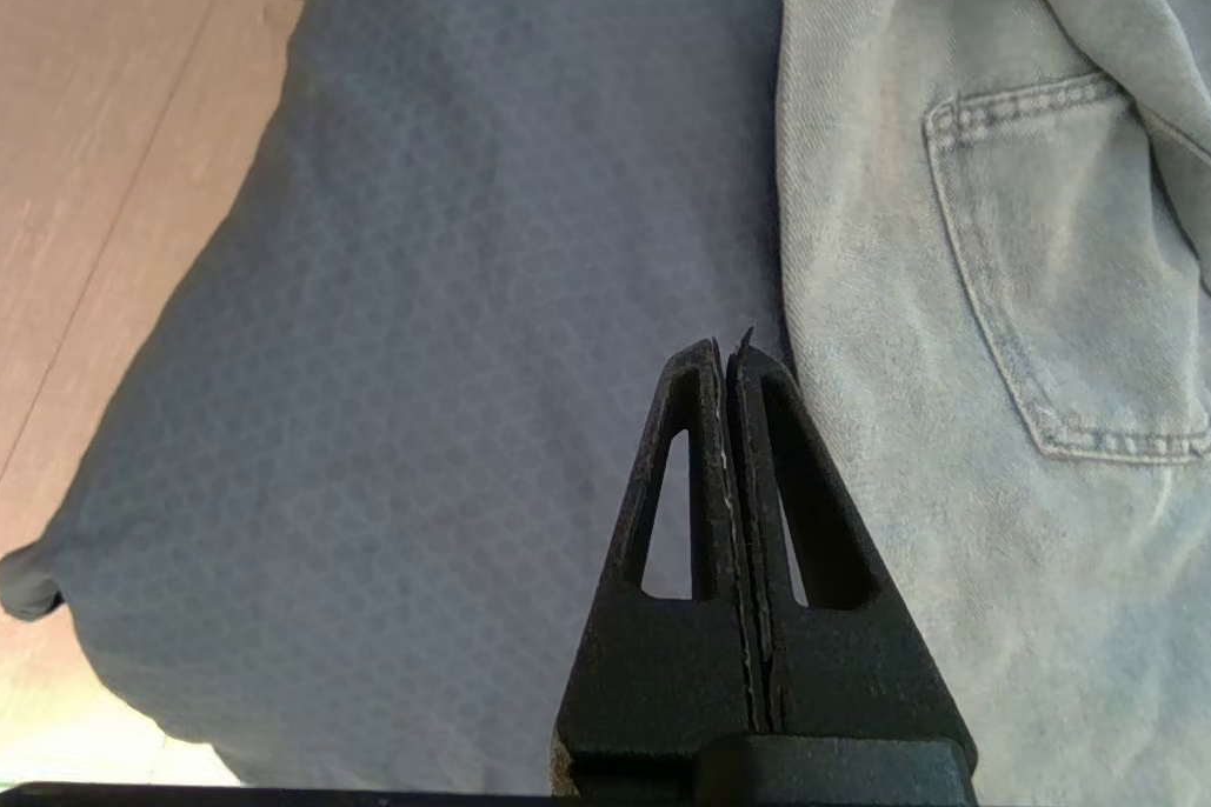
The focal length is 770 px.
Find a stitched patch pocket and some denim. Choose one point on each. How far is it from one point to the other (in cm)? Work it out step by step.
Stitched patch pocket: at (1132, 364), depth ≈ 28.6 cm
Denim: at (1091, 161), depth ≈ 27.7 cm
Gap in the image plane ≈ 7.6 cm
Depth gap = 28.6 − 27.7 = 0.9 cm
Distance = √(gap in the image plane² + depth gap²) = √(7.6² + 0.9²) = 7.7 cm
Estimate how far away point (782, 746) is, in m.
0.064
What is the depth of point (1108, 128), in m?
0.276
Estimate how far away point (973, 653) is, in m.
0.256
